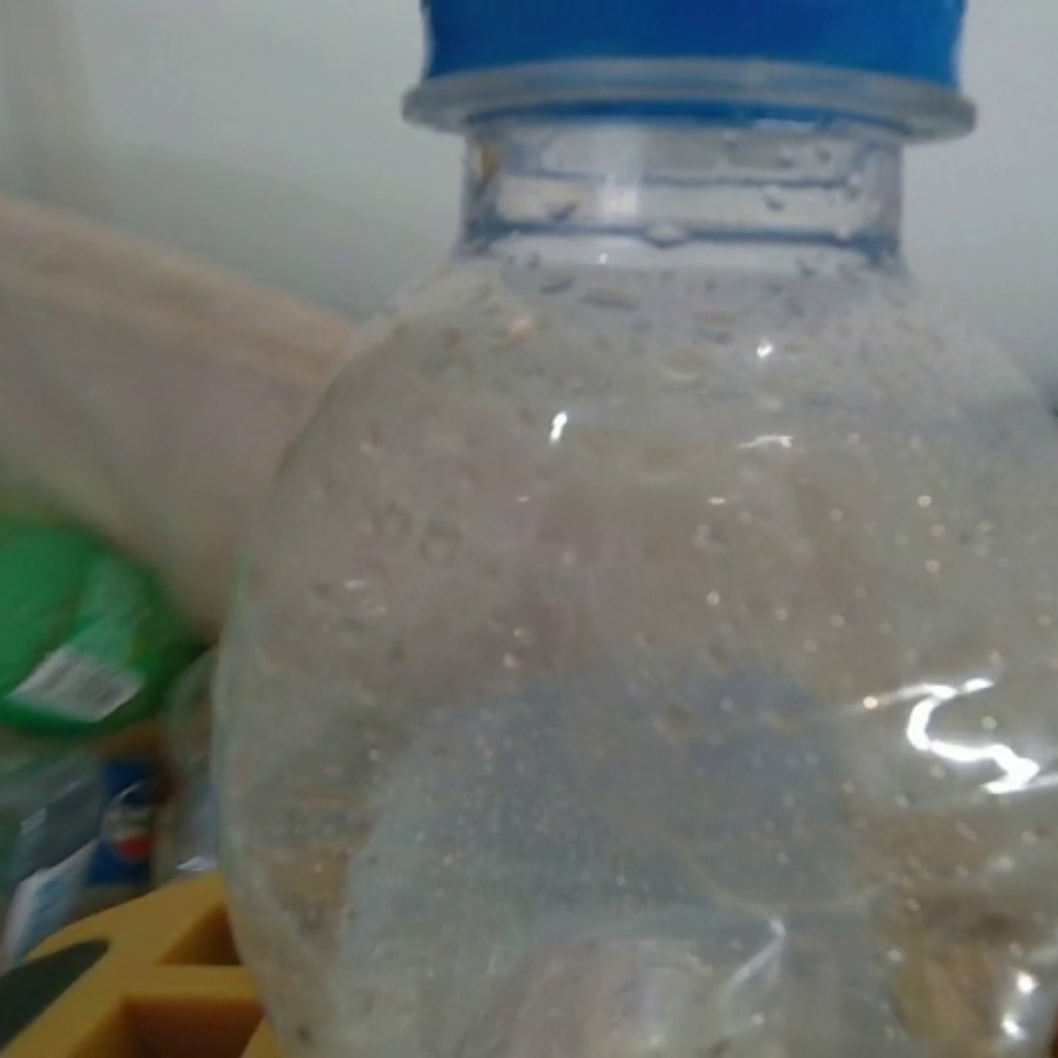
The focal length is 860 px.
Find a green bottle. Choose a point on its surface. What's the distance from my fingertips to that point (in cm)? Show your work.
Where the fingertips would meet: pixel (604, 836), depth ≈ 9.4 cm
Green bottle: pixel (36, 629), depth ≈ 23.8 cm
Ahead = object depth - fingertip depth = 23.8 - 9.4 = 14.4 cm
Right of the fingertips ≈ -15.8 cm
Down from the fingertips ≈ -0.5 cm
Distance = sqrt(ahead^2 + right^2 + down^2) = sqrt(14.4^2 + (-15.8)^2 + (-0.5)^2) = 21.4 cm
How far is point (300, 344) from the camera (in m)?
0.197
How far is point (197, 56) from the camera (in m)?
0.451
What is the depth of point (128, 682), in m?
0.262
